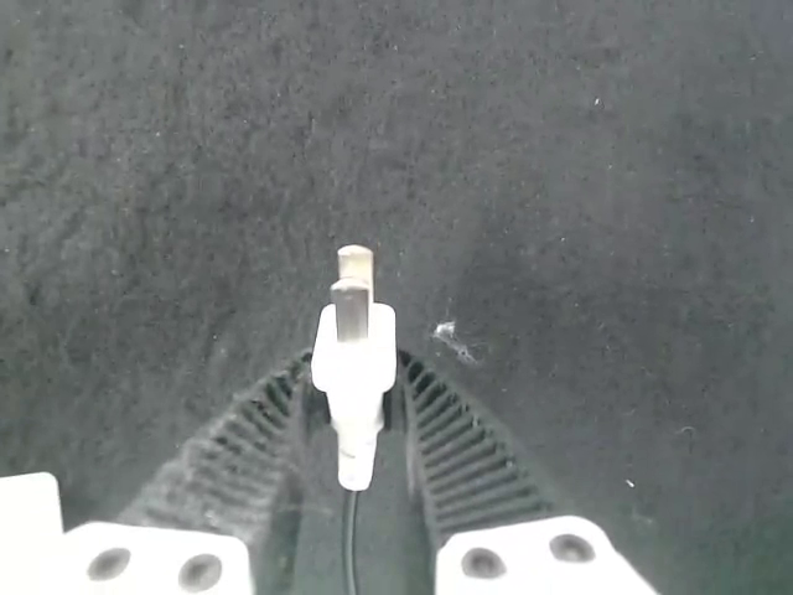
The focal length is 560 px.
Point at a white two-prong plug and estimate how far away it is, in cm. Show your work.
Position in the image: (353, 362)
Edges: (313, 361), (395, 375)
Size in pixels = √((395 - 313)² + (375 - 361)²) = 83 px
True size ≈ 1.7 cm
Distance from the camera = focal length × true size / size in pixels = 560 × 1.7 / 83 = 11.5 cm
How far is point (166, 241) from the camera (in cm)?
17.5
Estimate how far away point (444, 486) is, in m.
0.09
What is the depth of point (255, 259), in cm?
17.5
